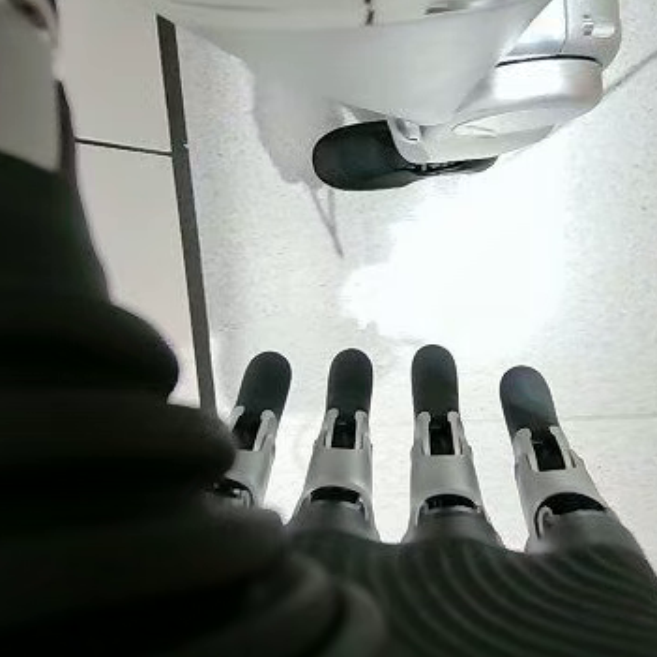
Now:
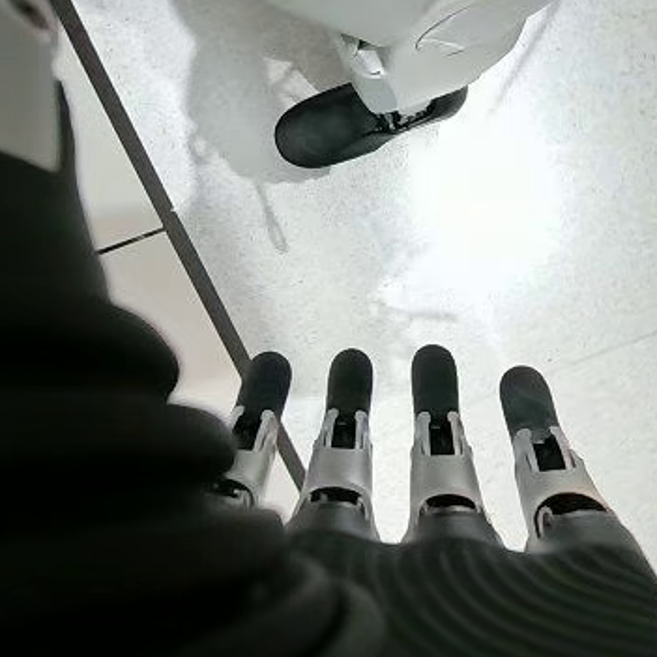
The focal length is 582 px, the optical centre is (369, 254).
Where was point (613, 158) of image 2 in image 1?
[602, 239]
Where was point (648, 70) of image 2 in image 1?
out of view
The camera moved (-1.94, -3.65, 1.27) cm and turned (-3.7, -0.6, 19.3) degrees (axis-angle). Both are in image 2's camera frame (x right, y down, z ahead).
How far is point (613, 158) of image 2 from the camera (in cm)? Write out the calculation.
Same point in image 1: (602, 239)
Lens distortion: small
With the camera's turn undone = (602, 239) rotated by (3.7, 0.6, -19.3) degrees = (586, 124)
Disparity in y = 124 - 158 = -34 px
Pixels from centre = 124 - 254 = -130 px
Depth = (focal length * move down - pixels from centre * move ahead) / disparity = (582 * (-3.65) - (-130) * 1.27) / (-34) = (-2124.3 - (-165.1)) / (-34) = -1959.2 / (-34) = 57.6 cm
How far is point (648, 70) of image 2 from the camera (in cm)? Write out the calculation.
Same point in image 1: out of view, so can't triangulate
Estimated depth ≈ 56.8 cm
